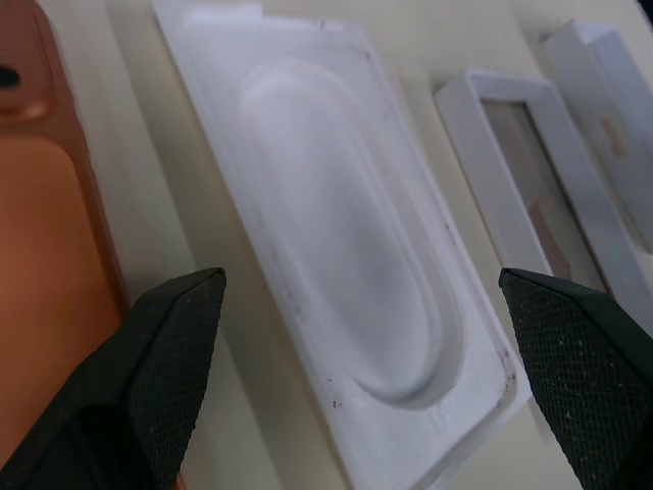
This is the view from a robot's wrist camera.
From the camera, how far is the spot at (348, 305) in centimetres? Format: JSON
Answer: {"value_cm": 14.3}
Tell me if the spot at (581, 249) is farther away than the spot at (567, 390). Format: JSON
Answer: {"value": true}
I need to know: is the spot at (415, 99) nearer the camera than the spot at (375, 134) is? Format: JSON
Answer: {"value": false}
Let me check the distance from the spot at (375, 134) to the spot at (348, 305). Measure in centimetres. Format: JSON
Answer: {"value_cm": 8.1}
